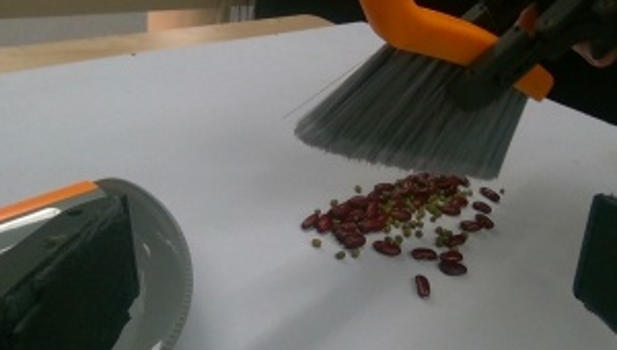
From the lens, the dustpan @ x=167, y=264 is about 0.20 m away.
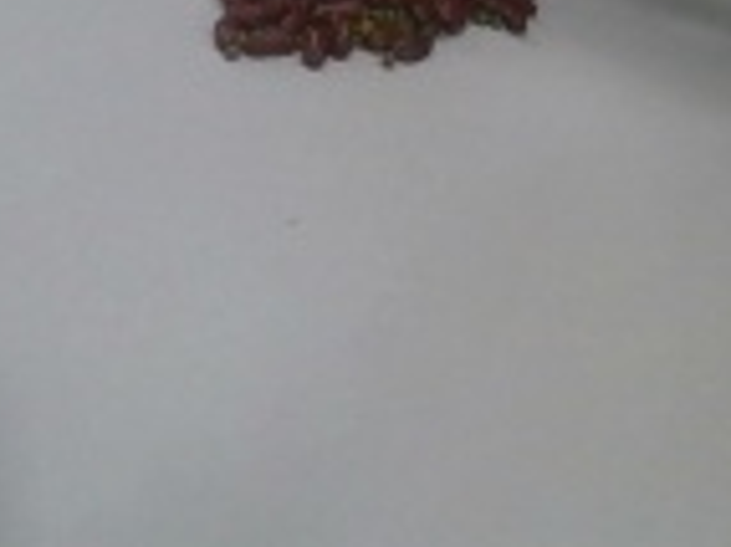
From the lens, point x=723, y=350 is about 0.28 m away.
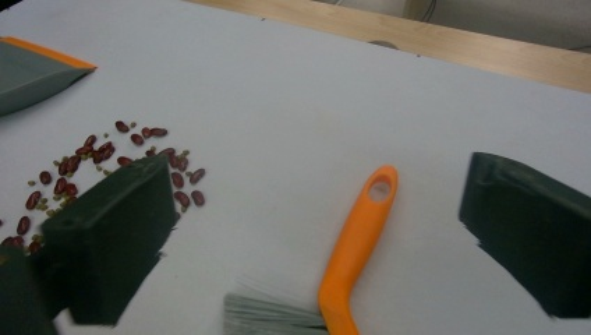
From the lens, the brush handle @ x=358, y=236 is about 0.20 m away.
